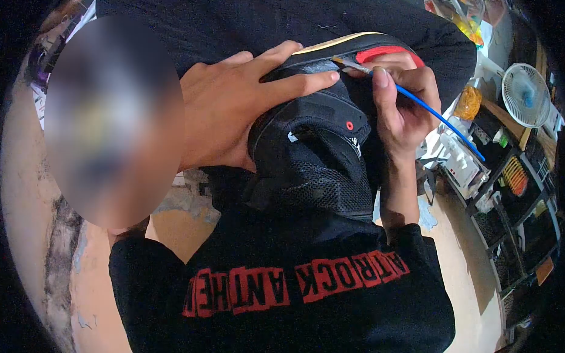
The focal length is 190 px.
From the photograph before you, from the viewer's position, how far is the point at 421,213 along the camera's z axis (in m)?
0.620

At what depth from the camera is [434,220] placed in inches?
23.55

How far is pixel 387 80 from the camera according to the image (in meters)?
0.114

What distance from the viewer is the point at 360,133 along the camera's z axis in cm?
17.0

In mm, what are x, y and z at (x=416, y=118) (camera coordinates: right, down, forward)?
(120, -51, 128)

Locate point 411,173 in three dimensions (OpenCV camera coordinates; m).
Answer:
(0.183, -0.003, 0.219)

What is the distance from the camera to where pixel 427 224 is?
57.6 cm

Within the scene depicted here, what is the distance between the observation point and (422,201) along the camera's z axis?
0.668 metres

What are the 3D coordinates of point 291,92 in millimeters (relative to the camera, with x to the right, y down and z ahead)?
(7, -67, 138)

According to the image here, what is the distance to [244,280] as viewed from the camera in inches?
6.68

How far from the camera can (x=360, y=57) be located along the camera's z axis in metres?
0.148

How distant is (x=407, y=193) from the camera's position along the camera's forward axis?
24.2cm
